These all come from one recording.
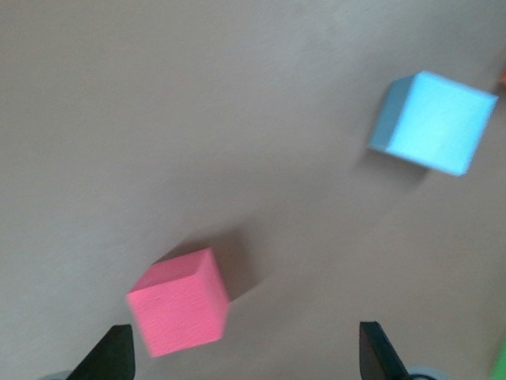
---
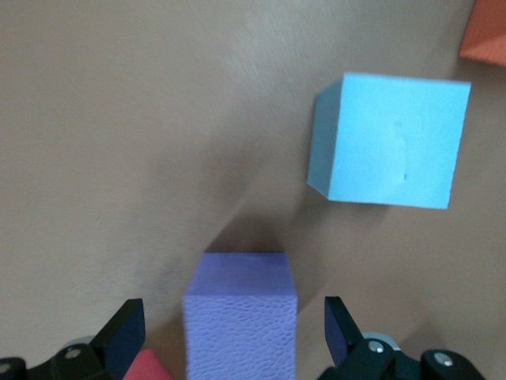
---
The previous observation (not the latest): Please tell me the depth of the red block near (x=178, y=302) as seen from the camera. 30.7cm
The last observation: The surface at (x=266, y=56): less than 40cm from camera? yes
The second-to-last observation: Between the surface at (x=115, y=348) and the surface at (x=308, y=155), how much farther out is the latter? 20.4cm
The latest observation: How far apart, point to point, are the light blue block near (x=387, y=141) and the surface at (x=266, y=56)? 9.6cm
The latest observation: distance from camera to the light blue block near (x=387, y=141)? 14.7cm
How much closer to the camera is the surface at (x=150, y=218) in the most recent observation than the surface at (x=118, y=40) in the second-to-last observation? 11.5cm
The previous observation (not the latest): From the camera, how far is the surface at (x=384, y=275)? 35.5cm
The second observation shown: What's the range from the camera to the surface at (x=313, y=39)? 19.2cm
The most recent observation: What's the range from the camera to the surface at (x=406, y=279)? 22.3cm
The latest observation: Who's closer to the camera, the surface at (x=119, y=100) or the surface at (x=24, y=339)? the surface at (x=119, y=100)
